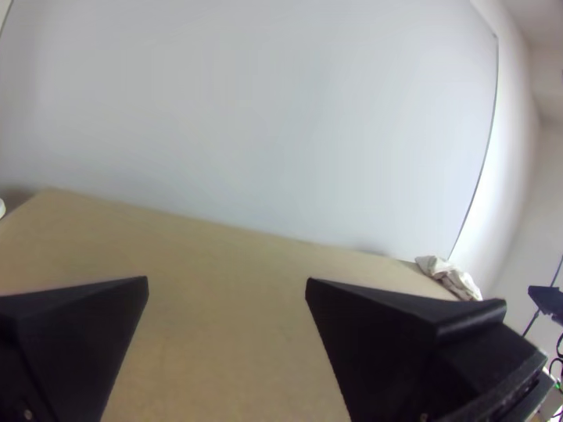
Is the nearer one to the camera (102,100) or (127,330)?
(127,330)

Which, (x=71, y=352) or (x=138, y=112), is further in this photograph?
(x=138, y=112)

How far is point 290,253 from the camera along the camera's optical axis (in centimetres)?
55.2

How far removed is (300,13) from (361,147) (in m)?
0.410

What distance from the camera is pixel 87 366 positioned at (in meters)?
0.050

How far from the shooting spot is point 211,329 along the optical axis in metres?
0.265

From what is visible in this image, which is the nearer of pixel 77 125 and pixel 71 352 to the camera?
pixel 71 352

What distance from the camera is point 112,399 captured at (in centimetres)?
13.6

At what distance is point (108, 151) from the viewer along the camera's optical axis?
0.534m

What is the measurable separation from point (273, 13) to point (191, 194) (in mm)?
515

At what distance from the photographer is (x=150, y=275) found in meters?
0.309

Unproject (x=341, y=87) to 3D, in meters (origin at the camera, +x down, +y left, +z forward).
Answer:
(-0.332, -0.176, 0.674)

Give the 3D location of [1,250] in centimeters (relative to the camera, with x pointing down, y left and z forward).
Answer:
(5.0, 34.5, 19.6)

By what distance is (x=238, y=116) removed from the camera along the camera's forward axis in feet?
2.018

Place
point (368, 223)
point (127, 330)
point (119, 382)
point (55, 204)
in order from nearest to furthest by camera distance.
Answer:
point (127, 330)
point (119, 382)
point (55, 204)
point (368, 223)

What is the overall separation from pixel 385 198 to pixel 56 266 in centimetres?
87.7

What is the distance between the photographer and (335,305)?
8.8cm

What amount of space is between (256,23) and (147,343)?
681mm

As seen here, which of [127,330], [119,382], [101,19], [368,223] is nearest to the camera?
[127,330]

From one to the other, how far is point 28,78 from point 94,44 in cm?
20.5

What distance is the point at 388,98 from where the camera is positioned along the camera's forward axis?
0.733 m

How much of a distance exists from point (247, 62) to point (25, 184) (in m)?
0.667

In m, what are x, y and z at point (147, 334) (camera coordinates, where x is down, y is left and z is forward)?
(0.122, 0.125, 0.219)
